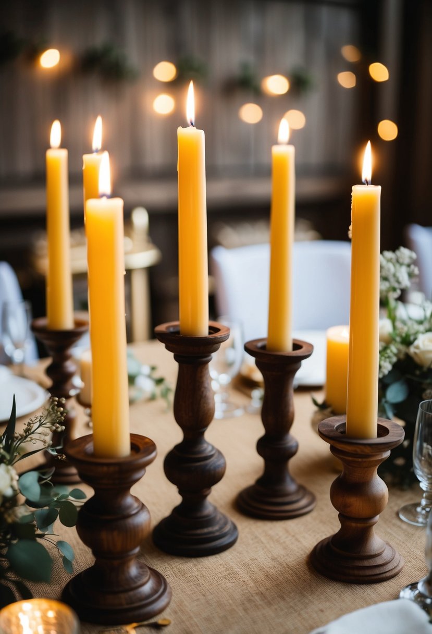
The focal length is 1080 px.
Input: What's the real length of the wine glass near (227, 368), longest dimension, in m? A rough figure will do.
Output: 0.2
